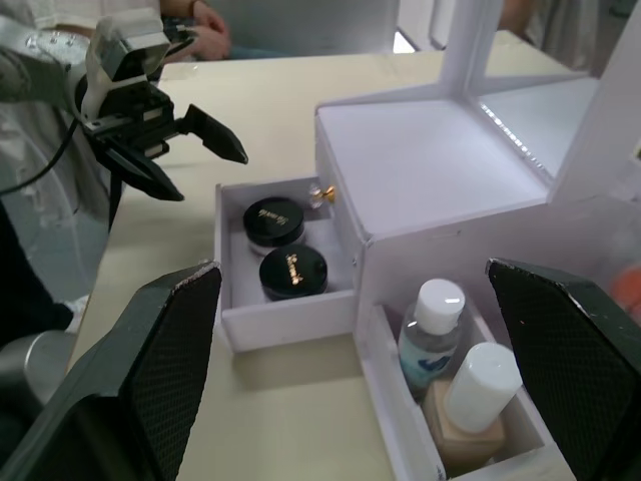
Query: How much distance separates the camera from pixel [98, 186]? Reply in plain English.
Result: About 1140 mm from the camera.
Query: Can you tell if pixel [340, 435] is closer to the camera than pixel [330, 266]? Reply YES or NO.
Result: YES
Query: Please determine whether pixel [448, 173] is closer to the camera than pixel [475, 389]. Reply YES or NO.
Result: NO
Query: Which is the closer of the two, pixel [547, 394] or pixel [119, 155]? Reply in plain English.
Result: Pixel [547, 394], it seems.
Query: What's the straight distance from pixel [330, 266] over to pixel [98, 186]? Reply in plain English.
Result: Around 1056 mm, point to point.
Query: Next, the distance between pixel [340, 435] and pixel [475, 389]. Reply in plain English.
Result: Estimated: 122 mm.
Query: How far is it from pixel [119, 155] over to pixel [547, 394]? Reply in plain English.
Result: Best guess: 326 mm.
